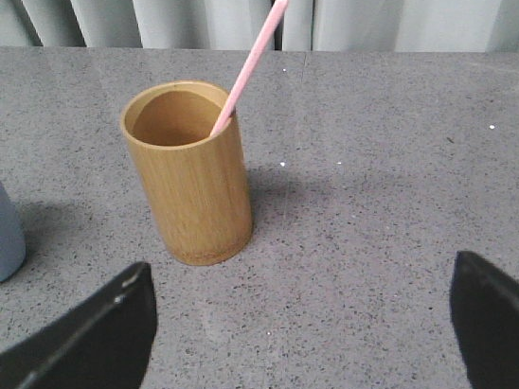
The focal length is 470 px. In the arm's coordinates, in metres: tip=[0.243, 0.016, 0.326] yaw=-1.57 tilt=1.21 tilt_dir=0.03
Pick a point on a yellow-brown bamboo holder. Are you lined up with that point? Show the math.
Yellow-brown bamboo holder: pixel (190, 176)
Where the gripper would land if it went straight down: below the image
Error right in the image ~ -0.085 m
Error up in the image ~ 0.162 m
Image right, in the arm's axes = (cos(yaw), sin(yaw)) = (cos(-1.57), sin(-1.57)) = (0.001, -1.000)
Image up, in the arm's axes = (-sin(yaw), cos(yaw)) = (1.000, 0.001)
Move = error right * image right + error up * image up = -0.085 * (0.001, -1.000) + 0.162 * (1.000, 0.001) = (0.162, 0.085) m
New position = tip + move = (0.243, 0.016) + (0.162, 0.085) = (0.405, 0.101) m
Length of the move = sqrt(0.162**2 + 0.085**2) = 0.183 m
Lined up (within 0.02 m)? 0.183 >= 0.02, so no
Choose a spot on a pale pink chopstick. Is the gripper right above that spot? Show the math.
Pale pink chopstick: pixel (251, 65)
Where the gripper would land if it went straight down: below the image
Error right in the image ~ -0.037 m
Error up in the image ~ 0.195 m
Image right, in the arm's axes = (cos(yaw), sin(yaw)) = (cos(-1.57), sin(-1.57)) = (0.001, -1.000)
Image up, in the arm's axes = (-sin(yaw), cos(yaw)) = (1.000, 0.001)
Move = error right * image right + error up * image up = -0.037 * (0.001, -1.000) + 0.195 * (1.000, 0.001) = (0.195, 0.037) m
New position = tip + move = (0.243, 0.016) + (0.195, 0.037) = (0.438, 0.053) m
Length of the move = sqrt(0.195**2 + 0.037**2) = 0.198 m
Lined up (within 0.02 m)? 0.198 >= 0.02, so no
